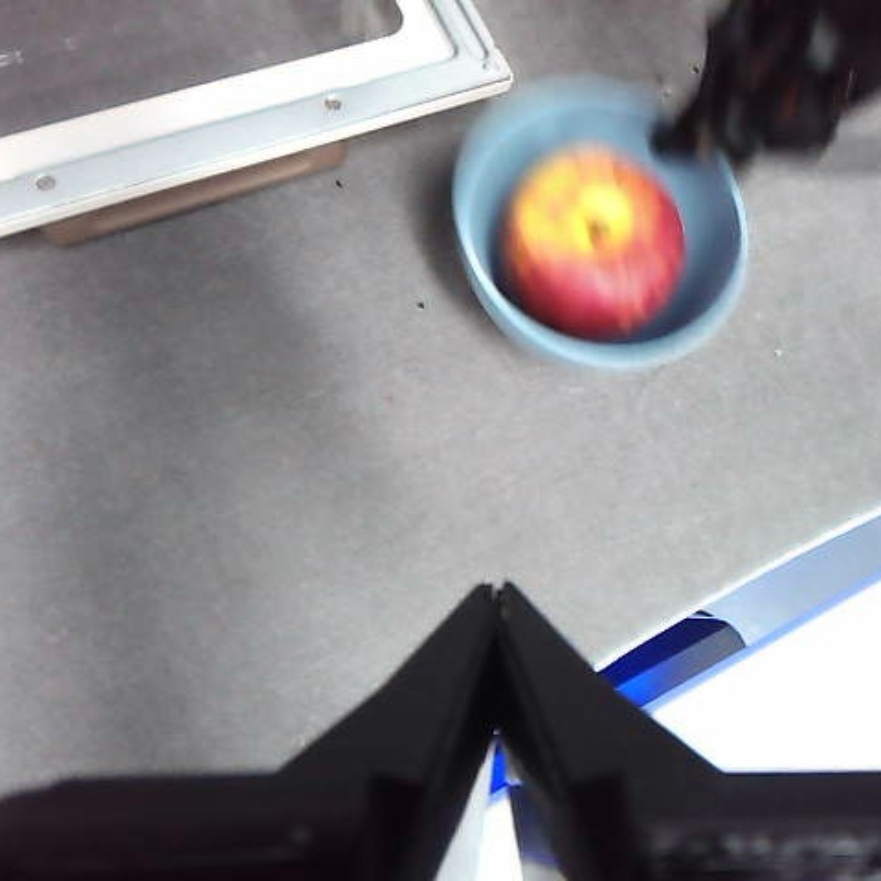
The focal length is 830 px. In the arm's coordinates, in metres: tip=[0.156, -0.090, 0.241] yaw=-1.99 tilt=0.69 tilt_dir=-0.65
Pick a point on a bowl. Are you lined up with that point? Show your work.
Bowl: pixel (490, 278)
Where the gripper would land if lowered vertically: (392, 688)
Gap right in the picture ~ 0.037 m
Gap up in the picture ~ 0.179 m
Picture right, in the arm's axes = (cos(yaw), sin(yaw)) = (cos(-1.99), sin(-1.99)) = (-0.407, -0.913)
Picture up, in the arm's axes = (-sin(yaw), cos(yaw)) = (0.913, -0.407)
Move = gap right * picture right + gap up * picture up = 0.037 * (-0.407, -0.913) + 0.179 * (0.913, -0.407) = (0.148, -0.107) m
New position = tip + move = (0.156, -0.090) + (0.148, -0.107) = (0.304, -0.197) m
Distance to move = sqrt(0.148**2 + (-0.107)**2) = 0.183 m
Lined up (within 0.02 m)? 0.183 >= 0.02, so no
